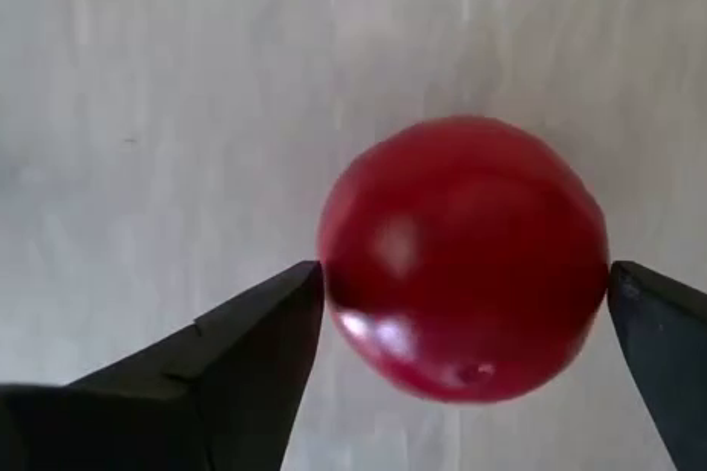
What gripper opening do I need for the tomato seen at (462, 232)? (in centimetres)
6.1 centimetres
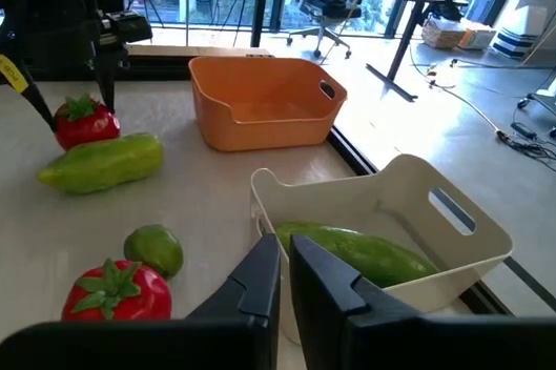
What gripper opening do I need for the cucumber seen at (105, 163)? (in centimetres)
4.9 centimetres
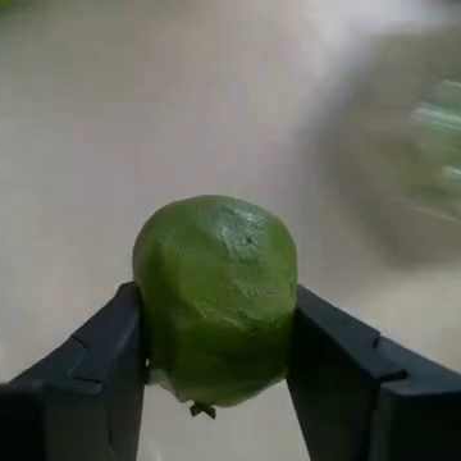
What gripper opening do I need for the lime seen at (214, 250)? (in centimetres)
3.3 centimetres
